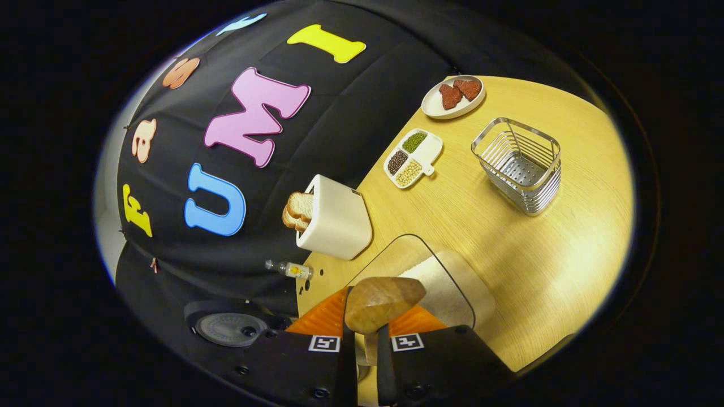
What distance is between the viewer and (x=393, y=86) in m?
0.538

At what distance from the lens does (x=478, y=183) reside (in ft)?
0.863

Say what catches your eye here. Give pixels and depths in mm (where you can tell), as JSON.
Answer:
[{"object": "rice container", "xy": [447, 280]}, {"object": "small bottle", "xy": [291, 270], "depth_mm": 595}, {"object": "wire chopstick holder", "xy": [520, 164]}, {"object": "spoon", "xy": [385, 294], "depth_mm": 86}]

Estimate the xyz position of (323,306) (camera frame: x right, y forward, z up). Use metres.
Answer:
(-0.027, 0.100, -0.074)

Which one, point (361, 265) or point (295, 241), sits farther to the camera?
point (295, 241)

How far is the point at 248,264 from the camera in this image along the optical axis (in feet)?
2.299

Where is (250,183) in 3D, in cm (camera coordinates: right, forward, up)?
(-43.0, 58.5, 10.4)

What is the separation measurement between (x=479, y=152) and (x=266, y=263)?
721 mm

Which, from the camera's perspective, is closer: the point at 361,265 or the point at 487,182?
the point at 487,182

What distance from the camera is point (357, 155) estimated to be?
65.6 centimetres

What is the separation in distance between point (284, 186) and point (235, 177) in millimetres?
210

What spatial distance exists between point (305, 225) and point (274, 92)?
524 millimetres

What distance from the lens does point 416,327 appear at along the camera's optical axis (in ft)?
0.247

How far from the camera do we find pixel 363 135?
62.1 cm

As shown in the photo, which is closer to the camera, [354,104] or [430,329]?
[430,329]

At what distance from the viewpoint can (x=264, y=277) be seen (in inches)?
29.89

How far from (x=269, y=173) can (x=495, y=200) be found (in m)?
0.675

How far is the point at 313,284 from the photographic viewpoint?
24.97 inches
